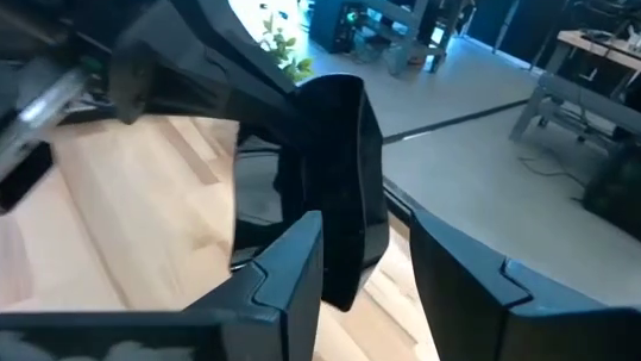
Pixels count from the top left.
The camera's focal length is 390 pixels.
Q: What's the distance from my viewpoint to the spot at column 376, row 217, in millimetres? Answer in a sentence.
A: The estimated depth of the spot at column 376, row 217 from the camera is 158 mm.
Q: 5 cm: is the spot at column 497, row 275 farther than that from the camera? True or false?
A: True
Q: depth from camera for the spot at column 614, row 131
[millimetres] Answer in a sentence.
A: In camera coordinates, the spot at column 614, row 131 has a depth of 2593 mm.
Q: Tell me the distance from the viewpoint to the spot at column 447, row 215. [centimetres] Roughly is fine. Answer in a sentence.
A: The camera is separated from the spot at column 447, row 215 by 204 cm.
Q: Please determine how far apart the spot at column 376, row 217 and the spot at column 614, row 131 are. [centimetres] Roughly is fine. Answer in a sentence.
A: The Euclidean distance from the spot at column 376, row 217 to the spot at column 614, row 131 measures 320 cm.
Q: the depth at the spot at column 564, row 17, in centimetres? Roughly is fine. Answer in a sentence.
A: The spot at column 564, row 17 sits 404 cm from the camera.
